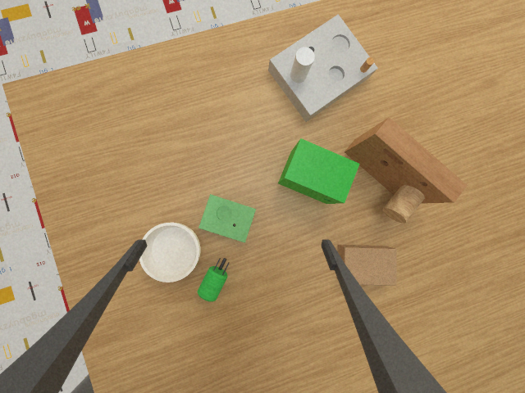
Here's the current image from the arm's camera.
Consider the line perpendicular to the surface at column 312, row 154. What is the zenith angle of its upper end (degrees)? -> 0
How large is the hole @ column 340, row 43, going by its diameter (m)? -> 0.03
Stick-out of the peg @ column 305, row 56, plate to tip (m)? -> 0.04
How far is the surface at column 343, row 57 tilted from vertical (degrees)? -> 90
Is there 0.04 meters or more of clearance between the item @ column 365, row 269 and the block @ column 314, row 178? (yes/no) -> Yes
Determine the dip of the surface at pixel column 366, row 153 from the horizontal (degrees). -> 90
